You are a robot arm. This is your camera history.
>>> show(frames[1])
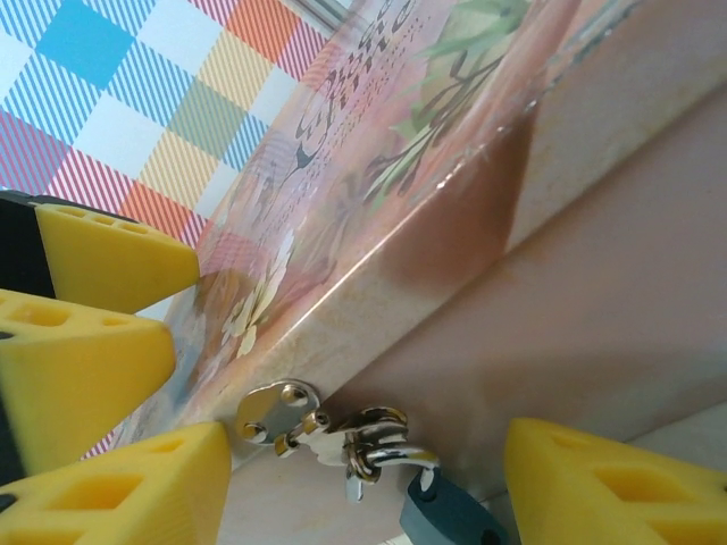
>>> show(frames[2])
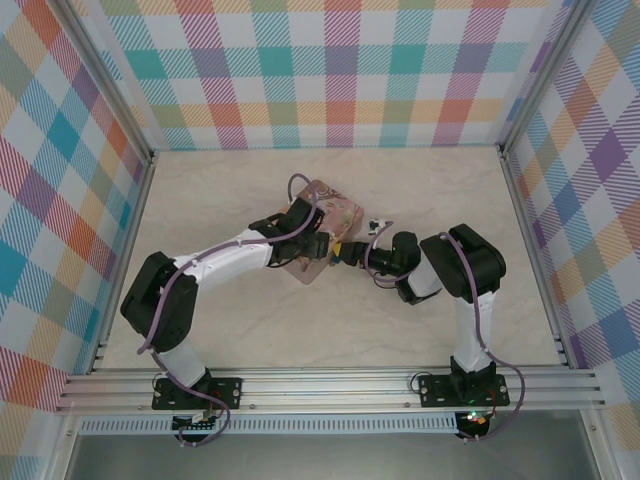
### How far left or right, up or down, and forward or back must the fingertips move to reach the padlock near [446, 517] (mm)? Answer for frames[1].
Roughly 18 mm to the right, 18 mm down and 4 mm back.

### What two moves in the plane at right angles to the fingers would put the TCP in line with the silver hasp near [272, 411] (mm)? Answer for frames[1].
It needs 18 mm to the left and 11 mm up.

